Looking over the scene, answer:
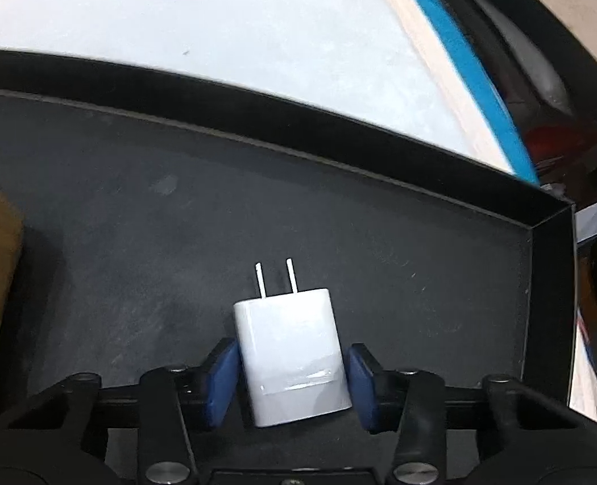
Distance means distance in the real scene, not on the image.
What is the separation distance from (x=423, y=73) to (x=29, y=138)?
0.217 meters

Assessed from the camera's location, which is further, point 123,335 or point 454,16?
point 454,16

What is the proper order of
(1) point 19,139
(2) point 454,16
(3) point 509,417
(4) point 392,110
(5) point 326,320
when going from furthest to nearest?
(2) point 454,16, (4) point 392,110, (1) point 19,139, (5) point 326,320, (3) point 509,417

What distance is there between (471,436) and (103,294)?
6.49 inches

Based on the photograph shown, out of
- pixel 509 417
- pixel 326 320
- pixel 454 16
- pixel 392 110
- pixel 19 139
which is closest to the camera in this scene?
pixel 509 417

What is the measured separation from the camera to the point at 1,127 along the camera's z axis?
169 millimetres

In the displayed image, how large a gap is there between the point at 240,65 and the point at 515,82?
235 millimetres

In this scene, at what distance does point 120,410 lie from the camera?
8.0 cm

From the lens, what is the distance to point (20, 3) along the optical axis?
0.208m

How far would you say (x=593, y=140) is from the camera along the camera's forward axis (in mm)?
513

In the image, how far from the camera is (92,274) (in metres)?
0.158

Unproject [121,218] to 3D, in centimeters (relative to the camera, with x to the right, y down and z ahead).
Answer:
(-7.4, -1.0, 16.7)

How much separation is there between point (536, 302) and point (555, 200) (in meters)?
0.051

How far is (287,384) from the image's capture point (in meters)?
0.132

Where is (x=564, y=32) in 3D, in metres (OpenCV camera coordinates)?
(0.209, -0.166, 0.256)

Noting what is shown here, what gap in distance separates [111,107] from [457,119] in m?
0.184

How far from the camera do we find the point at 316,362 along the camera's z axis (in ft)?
0.444

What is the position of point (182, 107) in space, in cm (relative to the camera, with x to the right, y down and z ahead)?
(-5.0, -5.9, 17.5)

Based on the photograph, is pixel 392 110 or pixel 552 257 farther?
pixel 392 110

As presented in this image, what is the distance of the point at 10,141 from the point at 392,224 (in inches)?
7.38

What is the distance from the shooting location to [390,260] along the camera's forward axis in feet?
0.601

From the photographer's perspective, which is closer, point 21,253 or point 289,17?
point 21,253

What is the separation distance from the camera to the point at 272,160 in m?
0.187
